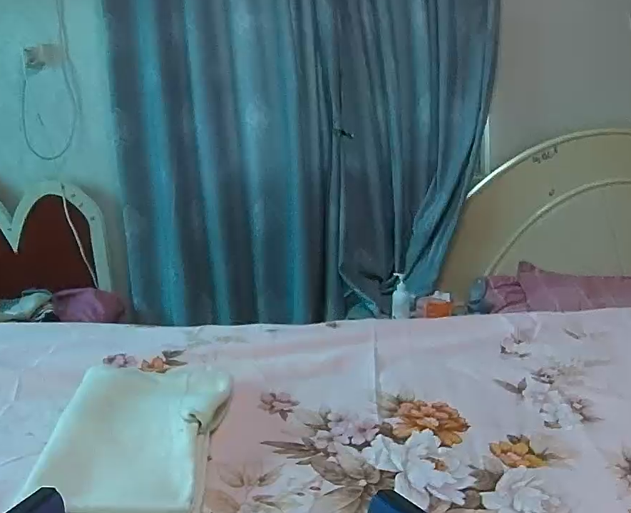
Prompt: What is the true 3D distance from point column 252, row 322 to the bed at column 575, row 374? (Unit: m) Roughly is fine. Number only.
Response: 1.4

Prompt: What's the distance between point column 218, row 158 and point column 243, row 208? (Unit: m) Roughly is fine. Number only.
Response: 0.2

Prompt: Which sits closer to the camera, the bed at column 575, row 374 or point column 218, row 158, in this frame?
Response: bed at column 575, row 374

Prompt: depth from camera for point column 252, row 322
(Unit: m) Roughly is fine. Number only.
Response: 2.0

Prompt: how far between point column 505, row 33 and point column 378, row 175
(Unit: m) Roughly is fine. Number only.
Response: 0.8

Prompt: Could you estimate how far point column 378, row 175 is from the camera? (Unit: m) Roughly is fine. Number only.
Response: 1.9

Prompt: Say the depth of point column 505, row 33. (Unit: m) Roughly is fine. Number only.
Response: 1.8

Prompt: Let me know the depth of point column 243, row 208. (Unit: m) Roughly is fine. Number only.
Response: 1.9

